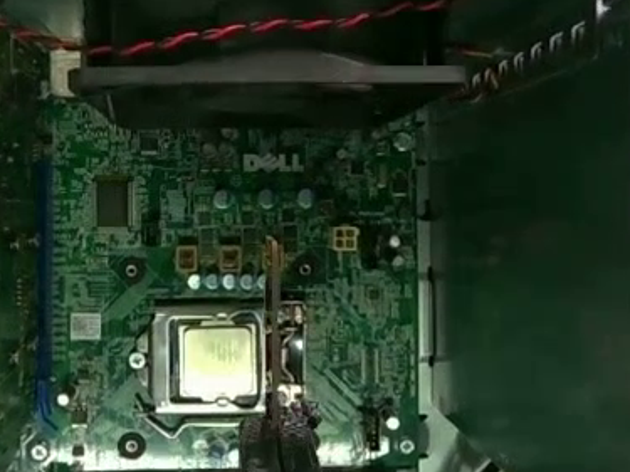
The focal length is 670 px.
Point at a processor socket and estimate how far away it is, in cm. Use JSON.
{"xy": [207, 348], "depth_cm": 28.2}
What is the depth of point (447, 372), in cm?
28.0
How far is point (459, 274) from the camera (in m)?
0.27
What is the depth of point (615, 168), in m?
0.16
